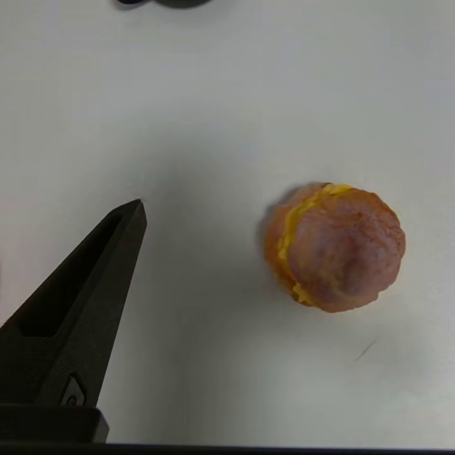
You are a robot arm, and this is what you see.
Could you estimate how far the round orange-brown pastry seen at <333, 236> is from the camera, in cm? 20.7 centimeters.
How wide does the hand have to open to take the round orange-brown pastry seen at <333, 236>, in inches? 3.0 inches.
